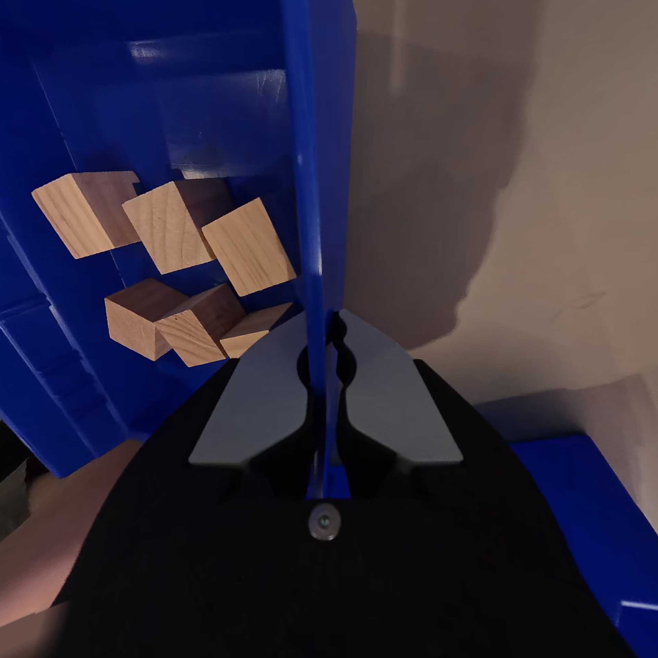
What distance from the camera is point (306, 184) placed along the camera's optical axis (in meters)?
0.06

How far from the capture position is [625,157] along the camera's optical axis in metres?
0.11

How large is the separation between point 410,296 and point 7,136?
0.786 feet

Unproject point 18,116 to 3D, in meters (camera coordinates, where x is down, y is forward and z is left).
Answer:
(-0.115, 0.150, 0.168)

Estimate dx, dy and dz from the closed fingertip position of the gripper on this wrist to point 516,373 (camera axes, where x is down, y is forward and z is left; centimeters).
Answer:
(3.5, 3.3, -12.2)

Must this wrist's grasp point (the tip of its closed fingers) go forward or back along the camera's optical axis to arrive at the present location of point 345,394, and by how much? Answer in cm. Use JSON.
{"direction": "back", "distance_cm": 6.3}

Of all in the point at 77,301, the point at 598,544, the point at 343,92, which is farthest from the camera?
the point at 77,301

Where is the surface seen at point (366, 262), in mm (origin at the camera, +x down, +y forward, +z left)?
(-41, 170, -23)

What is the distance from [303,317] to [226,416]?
5.6 centimetres

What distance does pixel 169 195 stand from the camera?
13.1 cm

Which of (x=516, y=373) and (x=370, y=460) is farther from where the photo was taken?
(x=516, y=373)

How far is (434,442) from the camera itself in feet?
0.23

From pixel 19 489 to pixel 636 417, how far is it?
1.959 ft

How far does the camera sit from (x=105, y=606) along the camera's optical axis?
0.04m

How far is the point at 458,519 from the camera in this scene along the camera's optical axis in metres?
0.05

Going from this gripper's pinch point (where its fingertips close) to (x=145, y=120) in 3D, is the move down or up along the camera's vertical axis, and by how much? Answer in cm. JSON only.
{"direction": "up", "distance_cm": 10.6}

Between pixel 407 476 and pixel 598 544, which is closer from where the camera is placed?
pixel 407 476

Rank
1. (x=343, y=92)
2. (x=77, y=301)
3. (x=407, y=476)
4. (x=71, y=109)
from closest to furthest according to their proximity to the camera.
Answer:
1. (x=407, y=476)
2. (x=343, y=92)
3. (x=71, y=109)
4. (x=77, y=301)

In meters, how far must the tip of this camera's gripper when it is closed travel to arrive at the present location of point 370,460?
0.09

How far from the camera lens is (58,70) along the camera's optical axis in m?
0.15

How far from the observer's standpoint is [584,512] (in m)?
0.15

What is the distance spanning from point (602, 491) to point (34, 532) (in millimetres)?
457

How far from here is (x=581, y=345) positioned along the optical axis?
0.516 feet

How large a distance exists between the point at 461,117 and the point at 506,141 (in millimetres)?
22

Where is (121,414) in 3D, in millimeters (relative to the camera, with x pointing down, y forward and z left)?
(74, 239, 180)

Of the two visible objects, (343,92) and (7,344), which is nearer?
(343,92)

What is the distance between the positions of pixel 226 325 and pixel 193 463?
12.2 cm
